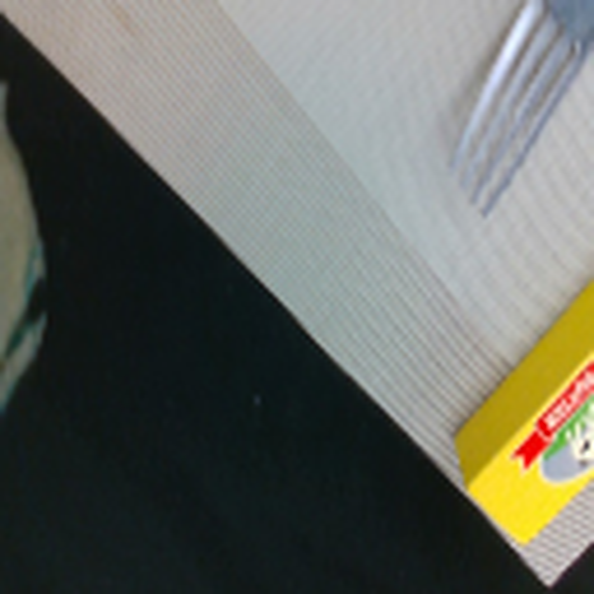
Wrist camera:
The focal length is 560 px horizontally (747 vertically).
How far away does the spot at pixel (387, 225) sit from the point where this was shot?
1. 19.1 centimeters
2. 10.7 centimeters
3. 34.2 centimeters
1
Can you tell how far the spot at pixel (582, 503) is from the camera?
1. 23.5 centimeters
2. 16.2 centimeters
1
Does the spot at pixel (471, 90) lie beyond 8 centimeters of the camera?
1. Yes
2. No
1
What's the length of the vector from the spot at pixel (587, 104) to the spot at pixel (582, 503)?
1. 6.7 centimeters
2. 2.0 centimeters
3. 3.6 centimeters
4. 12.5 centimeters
4
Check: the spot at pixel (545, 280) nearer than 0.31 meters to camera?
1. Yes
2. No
1
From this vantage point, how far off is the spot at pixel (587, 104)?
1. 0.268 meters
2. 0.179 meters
2
